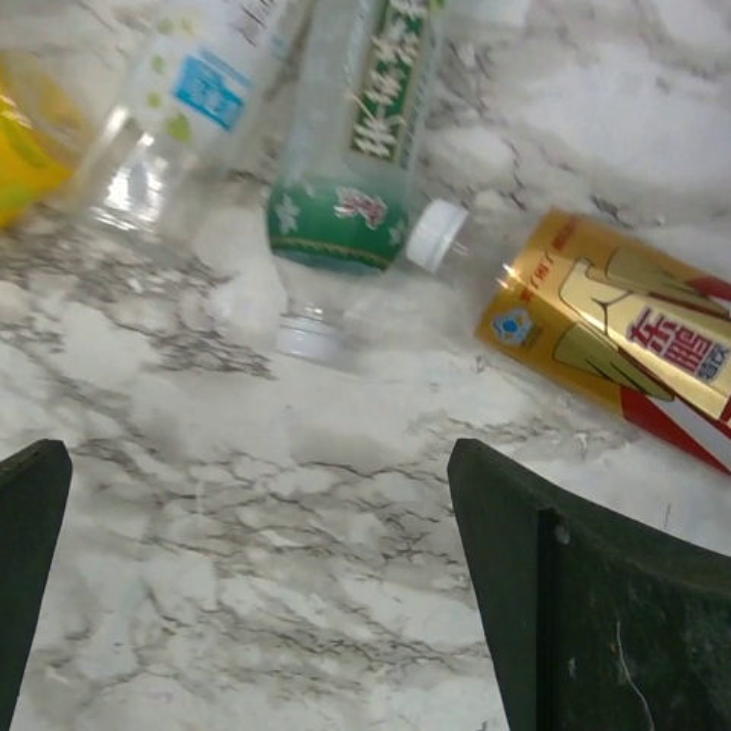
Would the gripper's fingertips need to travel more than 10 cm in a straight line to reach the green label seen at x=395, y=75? Yes
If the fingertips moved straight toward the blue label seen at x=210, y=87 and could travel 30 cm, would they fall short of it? No
